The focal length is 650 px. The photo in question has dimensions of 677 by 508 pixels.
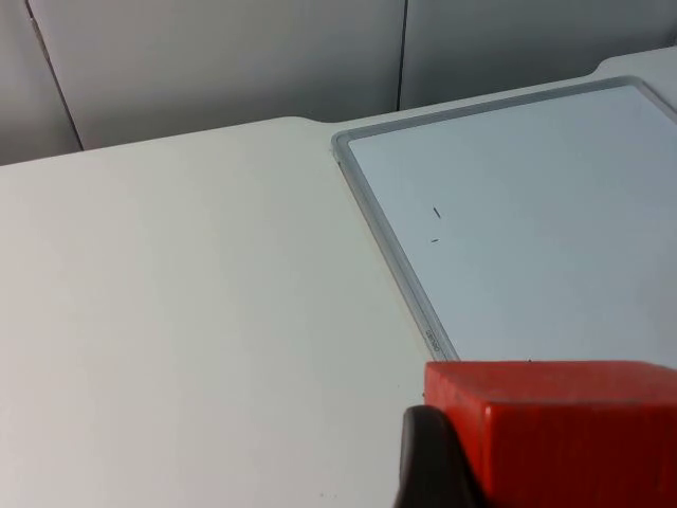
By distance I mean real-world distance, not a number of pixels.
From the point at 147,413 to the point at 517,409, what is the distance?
0.460 m

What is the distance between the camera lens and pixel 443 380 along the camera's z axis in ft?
0.427

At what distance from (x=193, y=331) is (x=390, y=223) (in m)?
0.220

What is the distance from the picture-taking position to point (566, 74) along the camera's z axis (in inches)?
36.01

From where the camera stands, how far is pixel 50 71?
0.724 m

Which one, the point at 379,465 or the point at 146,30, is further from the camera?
the point at 146,30

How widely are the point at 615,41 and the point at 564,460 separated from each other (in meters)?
0.926

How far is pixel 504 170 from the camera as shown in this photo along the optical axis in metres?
0.701

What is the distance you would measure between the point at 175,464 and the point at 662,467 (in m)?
0.440

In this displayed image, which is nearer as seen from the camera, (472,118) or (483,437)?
(483,437)

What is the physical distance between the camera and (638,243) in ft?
2.051

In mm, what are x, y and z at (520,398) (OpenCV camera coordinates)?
(29, 21, 104)

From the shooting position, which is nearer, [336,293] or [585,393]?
[585,393]

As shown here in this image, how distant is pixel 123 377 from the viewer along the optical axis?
1.761ft

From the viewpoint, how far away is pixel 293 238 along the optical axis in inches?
25.26

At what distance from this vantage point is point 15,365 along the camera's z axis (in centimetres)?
54.6

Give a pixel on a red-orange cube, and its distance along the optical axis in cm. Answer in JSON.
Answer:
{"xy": [561, 429], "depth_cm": 10.1}

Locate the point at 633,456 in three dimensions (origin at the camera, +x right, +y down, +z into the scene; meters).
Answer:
(0.045, 0.030, 0.101)
